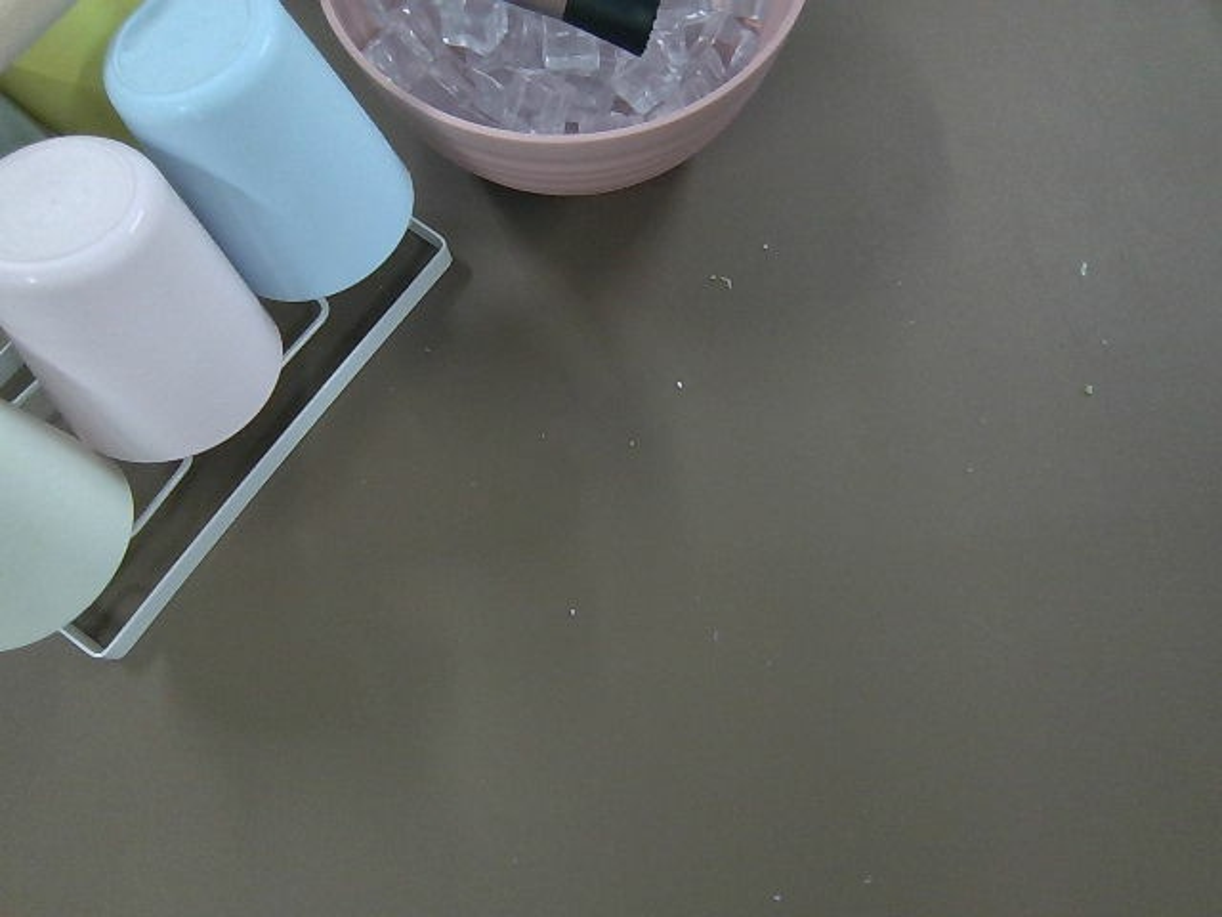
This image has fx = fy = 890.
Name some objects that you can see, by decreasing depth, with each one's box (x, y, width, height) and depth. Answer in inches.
1. clear ice cube: [611, 57, 69, 58]; 15.1 in
2. clear ice cube: [727, 27, 33, 49]; 15.1 in
3. white wire rack: [0, 220, 453, 439]; 15.0 in
4. clear ice cube: [529, 73, 44, 61]; 14.9 in
5. clear ice cube: [542, 19, 58, 56]; 14.9 in
6. clear ice cube: [365, 27, 68, 63]; 14.4 in
7. pink bowl: [323, 0, 481, 195]; 13.4 in
8. pale pink cup: [0, 138, 283, 324]; 10.4 in
9. light blue cup: [105, 0, 309, 302]; 10.1 in

